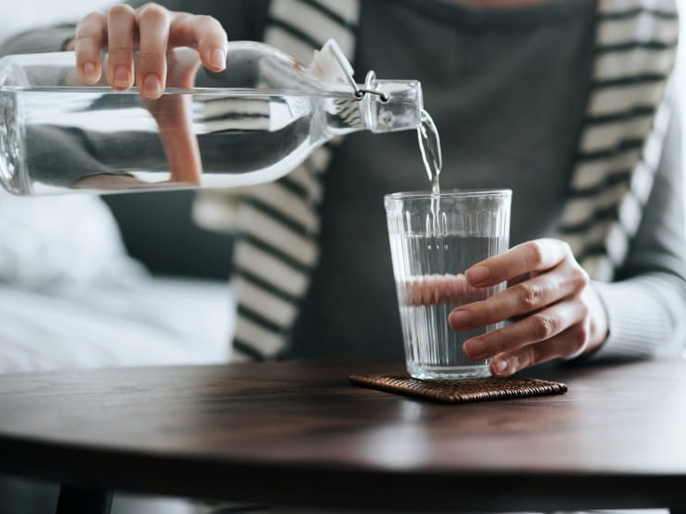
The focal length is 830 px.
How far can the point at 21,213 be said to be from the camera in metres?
1.74

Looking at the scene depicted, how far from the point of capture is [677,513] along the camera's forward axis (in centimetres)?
67

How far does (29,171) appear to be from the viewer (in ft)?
2.41

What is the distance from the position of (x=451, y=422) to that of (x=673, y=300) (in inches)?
24.0

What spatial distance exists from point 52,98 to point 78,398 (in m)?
0.28

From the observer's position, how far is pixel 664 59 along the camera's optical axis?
4.02 feet

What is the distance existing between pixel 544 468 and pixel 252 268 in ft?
2.86

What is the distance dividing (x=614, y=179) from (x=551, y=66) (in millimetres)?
209

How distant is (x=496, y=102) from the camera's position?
129 cm

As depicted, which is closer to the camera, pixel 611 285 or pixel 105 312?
pixel 611 285

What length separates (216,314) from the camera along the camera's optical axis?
73.5 inches

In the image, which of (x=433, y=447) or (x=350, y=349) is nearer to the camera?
(x=433, y=447)

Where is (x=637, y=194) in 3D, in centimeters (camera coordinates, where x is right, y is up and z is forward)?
(42, 9, 119)

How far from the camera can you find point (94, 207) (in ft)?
6.31

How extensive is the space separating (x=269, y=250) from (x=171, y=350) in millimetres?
438

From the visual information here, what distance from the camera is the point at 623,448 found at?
1.41 feet

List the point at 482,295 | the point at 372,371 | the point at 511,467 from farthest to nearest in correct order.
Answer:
the point at 372,371, the point at 482,295, the point at 511,467

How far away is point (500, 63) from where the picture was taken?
1281 millimetres

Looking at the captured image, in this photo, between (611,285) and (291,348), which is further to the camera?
(291,348)

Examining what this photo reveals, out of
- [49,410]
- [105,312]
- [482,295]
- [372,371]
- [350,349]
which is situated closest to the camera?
[49,410]

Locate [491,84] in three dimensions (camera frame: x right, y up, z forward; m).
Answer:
(0.23, 0.27, 1.27)

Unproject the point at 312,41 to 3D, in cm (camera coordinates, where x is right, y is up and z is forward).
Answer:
(-5, 31, 121)

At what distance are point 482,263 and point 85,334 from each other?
993 mm
